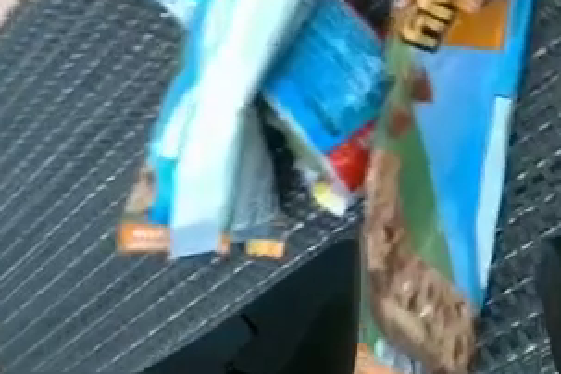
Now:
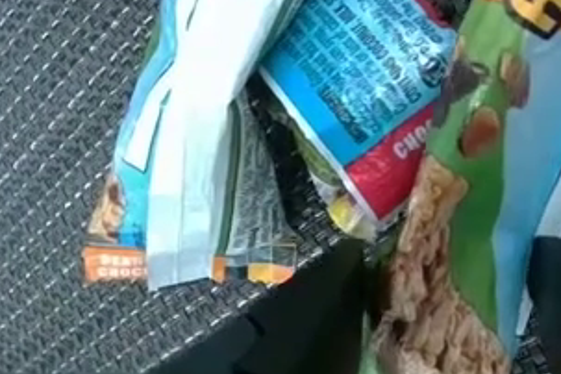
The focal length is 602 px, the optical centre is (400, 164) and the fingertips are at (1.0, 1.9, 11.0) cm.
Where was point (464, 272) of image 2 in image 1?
[420, 234]
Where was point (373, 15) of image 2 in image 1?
[345, 47]
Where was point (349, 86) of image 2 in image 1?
[327, 96]
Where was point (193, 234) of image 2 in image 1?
[208, 212]
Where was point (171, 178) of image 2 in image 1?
[193, 169]
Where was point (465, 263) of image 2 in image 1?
[420, 227]
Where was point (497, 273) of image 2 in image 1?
[446, 233]
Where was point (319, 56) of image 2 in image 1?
[306, 76]
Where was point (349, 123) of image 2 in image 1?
[327, 123]
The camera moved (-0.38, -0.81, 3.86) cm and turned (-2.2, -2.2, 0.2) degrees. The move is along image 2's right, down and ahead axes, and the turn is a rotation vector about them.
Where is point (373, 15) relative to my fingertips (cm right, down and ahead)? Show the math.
In image 1: (345, 47)
Lens distortion: small, but there's too little parallax to triangulate reliably
Depth by eye ≈ 9.6 cm
Right of the camera = (x − centre x) × depth / focal length = (373 − 400) × 9.6 / 602 = -0.4 cm
Down from the camera = (y − centre y) × depth / focal length = (15 − 164) × 9.6 / 602 = -2.4 cm
From the fingertips = (right, down, depth) − fingertips = (-0.4, -2.4, 9.6) − (1.0, 1.9, 11.0) = (-1.4, -4.3, -1.4) cm
Would closing now pinch that exact spot? no
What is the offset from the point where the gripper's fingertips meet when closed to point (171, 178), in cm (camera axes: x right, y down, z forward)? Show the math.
In image 1: (193, 169)
Lens distortion: small
Without the rotation = (193, 169) rotated by (2.2, 2.2, -0.2) degrees = (218, 147)
Parallax in x = 218 − 171 = 47 px
Pixels from centre = 218 − 400 = -182 px
Depth = (focal length × move right − pixels from centre × move ahead) / parallax = (602 × (-0.38) − (-182) × 3.86) / 47 = (-228.76 − (-702.52)) / 47 = 473.76 / 47 = 10.1 cm
Right of the camera = (x − centre x) × depth / focal length = (171 − 400) × 10.1 / 602 = -3.8 cm
Down from the camera = (y − centre y) × depth / focal length = (178 − 164) × 10.1 / 602 = 0.2 cm
From the fingertips = (right, down, depth) − fingertips = (-3.8, 0.2, 10.1) − (1.0, 1.9, 11.0) = (-4.8, -1.7, -0.9) cm
Would closing now pinch that exact spot? no
